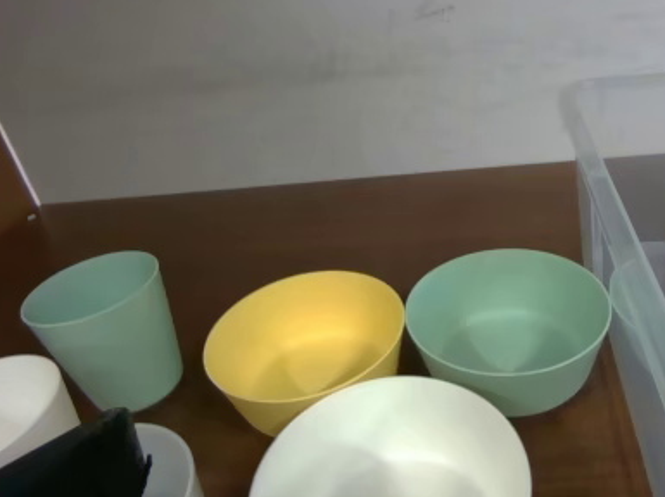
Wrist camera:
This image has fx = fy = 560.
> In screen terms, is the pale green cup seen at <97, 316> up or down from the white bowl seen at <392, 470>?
up
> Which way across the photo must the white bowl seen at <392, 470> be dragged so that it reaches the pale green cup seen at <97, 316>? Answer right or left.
left
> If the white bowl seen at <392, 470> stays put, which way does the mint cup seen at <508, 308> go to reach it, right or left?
left
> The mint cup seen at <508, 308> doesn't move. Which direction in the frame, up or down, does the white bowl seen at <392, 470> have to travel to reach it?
up
